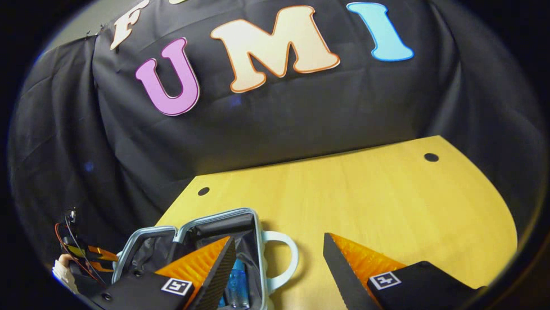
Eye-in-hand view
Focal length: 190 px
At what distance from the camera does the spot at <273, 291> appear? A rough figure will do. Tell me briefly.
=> Close to 23 cm.
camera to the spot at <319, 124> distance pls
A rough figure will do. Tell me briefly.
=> Somewhere near 60 cm.
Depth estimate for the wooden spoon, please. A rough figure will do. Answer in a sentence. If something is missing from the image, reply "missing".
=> missing
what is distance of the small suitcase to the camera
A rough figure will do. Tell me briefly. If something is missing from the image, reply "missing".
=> Around 42 cm.
